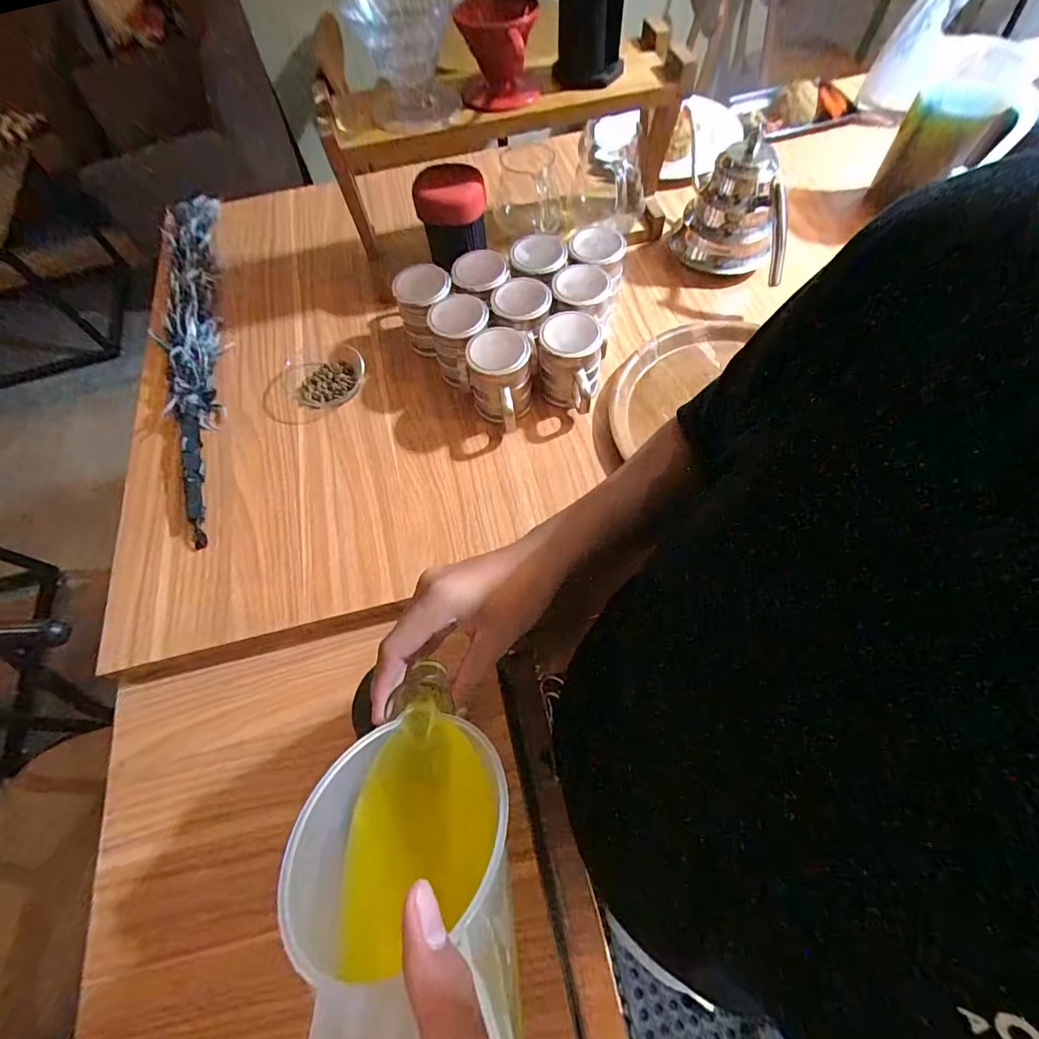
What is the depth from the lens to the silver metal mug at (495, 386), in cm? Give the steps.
Opposite edges: (507, 327), (507, 432)
Physical span parallel to the image plane: about 12.7 cm
Apparent span = 432 - 327 = 105 px
Focal length: about 470 px
Depth = focal length * physical span / apparent span = 470 * 12.7 / 105 = 56.8 cm
